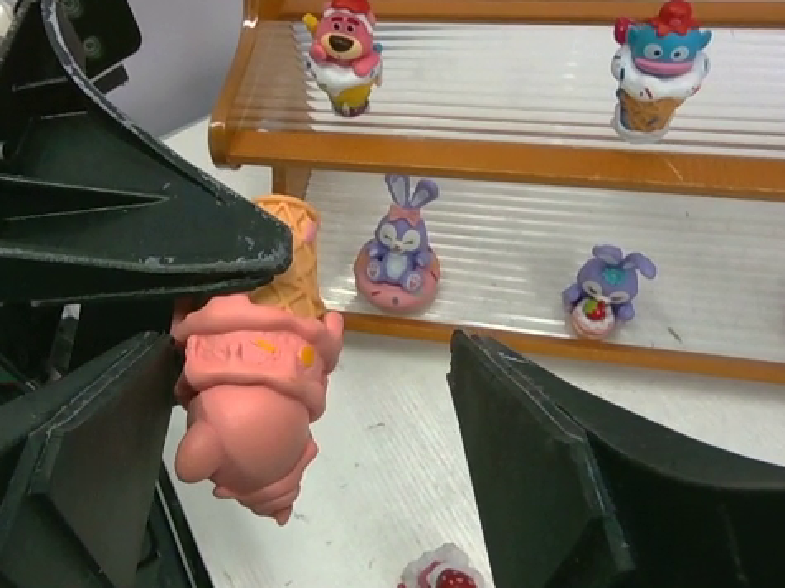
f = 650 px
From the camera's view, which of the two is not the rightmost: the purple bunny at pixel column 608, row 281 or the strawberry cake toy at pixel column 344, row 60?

the strawberry cake toy

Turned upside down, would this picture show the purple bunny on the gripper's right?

no

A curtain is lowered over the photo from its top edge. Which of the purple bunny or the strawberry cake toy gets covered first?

the strawberry cake toy

